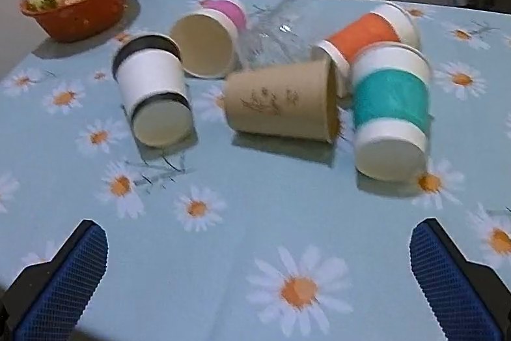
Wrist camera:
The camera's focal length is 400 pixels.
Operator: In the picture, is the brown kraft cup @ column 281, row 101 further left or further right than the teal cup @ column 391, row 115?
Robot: left
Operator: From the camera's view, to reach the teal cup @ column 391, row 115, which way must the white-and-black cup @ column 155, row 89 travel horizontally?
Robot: right
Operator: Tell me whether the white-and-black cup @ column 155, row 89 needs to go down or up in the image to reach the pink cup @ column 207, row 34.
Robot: up
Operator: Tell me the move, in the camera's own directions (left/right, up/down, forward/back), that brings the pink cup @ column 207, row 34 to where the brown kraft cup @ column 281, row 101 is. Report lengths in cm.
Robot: 6.9 right, 7.3 down, 9.5 back
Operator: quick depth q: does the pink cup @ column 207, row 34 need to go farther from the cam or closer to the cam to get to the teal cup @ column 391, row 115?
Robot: closer
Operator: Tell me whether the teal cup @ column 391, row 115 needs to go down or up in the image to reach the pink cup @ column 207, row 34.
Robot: up
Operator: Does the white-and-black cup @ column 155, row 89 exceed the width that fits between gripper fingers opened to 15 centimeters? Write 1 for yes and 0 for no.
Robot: 0
